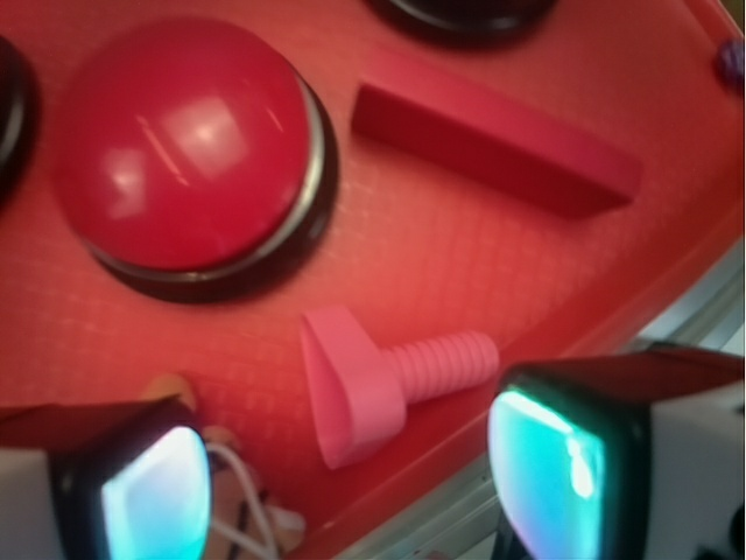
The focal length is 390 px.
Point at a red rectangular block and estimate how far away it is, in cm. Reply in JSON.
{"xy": [428, 111], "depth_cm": 10.7}
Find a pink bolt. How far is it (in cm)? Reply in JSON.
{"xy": [361, 384], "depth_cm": 8.5}
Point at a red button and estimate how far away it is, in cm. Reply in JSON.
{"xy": [184, 137], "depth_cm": 9.1}
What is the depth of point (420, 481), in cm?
11.3
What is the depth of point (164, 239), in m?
0.094
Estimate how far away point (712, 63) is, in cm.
15.7
